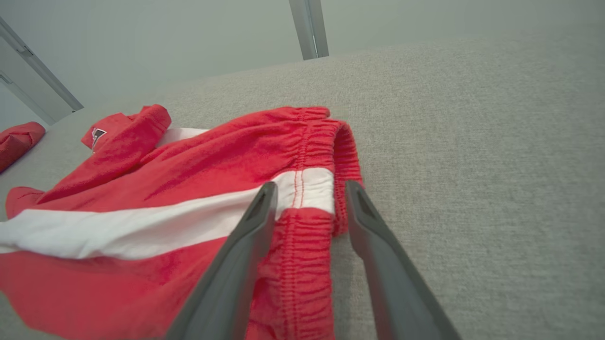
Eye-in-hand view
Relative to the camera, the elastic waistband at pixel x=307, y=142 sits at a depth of 127 millimetres.
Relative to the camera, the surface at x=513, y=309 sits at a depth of 93 millimetres.
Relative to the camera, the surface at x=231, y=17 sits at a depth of 594 millimetres.
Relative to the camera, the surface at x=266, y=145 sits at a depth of 136 millimetres.
